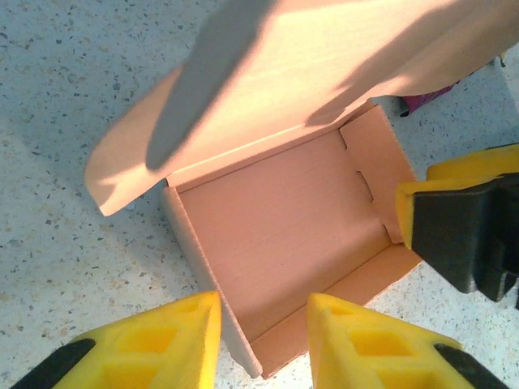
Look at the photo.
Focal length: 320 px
After going 8.6 in forward, am I still short of the box located at (284, 219)? (yes/no) no
What's the sideways correction so the jaws line up with the box located at (284, 219)? 0.5 in right
